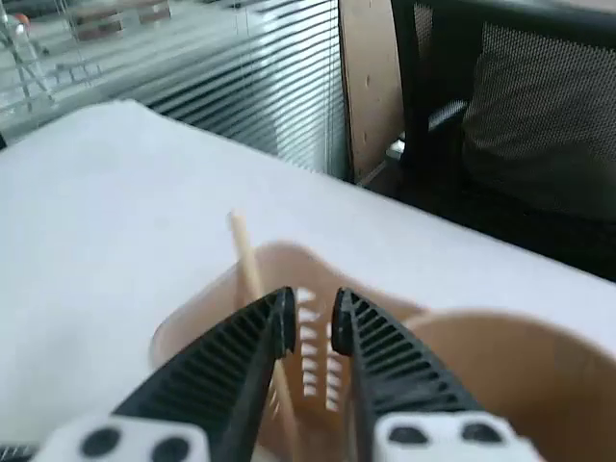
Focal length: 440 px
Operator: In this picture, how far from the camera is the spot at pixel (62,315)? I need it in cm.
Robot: 36.9cm
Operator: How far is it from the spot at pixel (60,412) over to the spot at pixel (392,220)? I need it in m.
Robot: 0.311m
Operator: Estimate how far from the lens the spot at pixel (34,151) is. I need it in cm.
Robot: 53.4cm
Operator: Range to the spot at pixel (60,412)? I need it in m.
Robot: 0.313m
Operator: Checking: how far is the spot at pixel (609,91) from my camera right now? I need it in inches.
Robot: 18.6in
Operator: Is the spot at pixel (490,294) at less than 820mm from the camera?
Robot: yep
